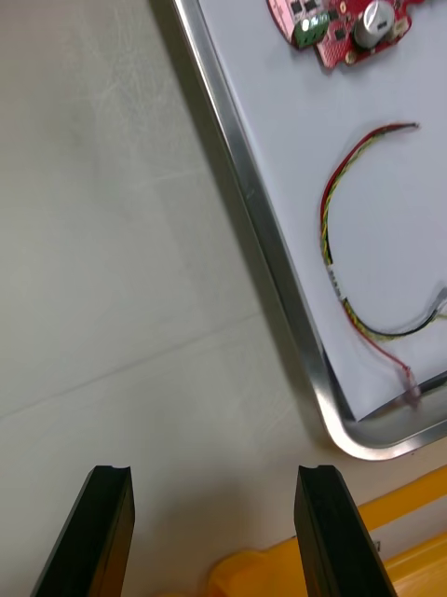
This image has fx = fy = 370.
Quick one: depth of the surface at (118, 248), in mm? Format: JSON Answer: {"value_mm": 213}
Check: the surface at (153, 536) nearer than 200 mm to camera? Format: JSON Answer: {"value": false}
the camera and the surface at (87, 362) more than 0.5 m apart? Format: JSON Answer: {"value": false}
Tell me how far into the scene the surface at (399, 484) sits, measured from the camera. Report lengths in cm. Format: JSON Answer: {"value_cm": 26.3}
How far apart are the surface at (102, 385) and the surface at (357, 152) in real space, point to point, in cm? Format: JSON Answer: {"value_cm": 21.0}
